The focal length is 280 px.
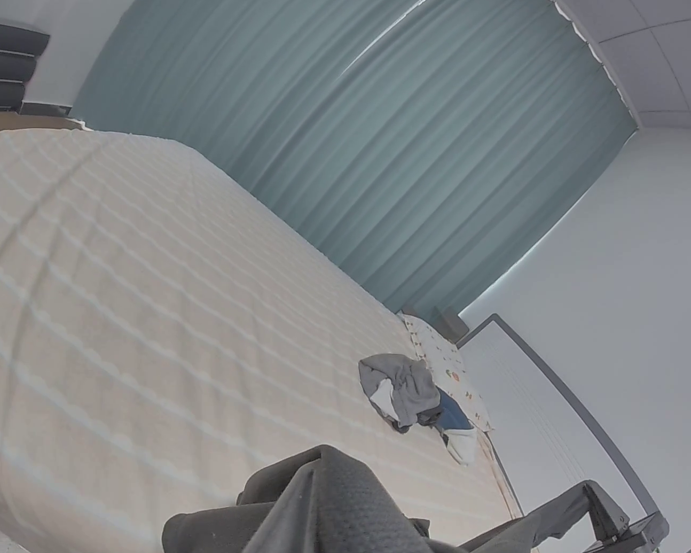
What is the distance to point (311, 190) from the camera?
1.721 m

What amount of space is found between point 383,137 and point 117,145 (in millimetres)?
1380

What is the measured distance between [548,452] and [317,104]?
209.5 centimetres

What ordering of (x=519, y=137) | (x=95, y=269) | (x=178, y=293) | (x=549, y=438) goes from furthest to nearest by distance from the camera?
(x=519, y=137), (x=549, y=438), (x=178, y=293), (x=95, y=269)

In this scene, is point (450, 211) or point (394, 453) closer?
point (394, 453)

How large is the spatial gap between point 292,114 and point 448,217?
116.1cm

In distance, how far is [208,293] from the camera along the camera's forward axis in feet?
1.723

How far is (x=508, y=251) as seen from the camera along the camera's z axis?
73.19 inches

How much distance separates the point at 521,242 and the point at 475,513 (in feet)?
5.935

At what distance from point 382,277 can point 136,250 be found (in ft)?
5.203

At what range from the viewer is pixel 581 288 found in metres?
1.263

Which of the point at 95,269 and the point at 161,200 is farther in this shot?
the point at 161,200

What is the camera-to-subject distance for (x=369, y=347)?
3.099 ft

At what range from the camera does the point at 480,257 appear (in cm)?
187.5

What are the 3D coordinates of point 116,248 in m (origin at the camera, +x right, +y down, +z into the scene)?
(-0.414, -0.066, 0.417)

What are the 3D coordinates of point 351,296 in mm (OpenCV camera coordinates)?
(26, 90, 1275)

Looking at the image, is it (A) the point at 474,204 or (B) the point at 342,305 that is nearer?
(B) the point at 342,305

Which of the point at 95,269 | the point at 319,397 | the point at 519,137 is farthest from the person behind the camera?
the point at 519,137

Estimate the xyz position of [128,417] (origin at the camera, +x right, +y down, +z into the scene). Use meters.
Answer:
(-0.247, 0.151, 0.233)

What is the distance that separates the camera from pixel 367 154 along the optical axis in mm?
1659

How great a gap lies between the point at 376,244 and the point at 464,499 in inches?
58.92

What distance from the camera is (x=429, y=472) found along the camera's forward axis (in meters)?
0.583

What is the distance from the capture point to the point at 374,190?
1725mm
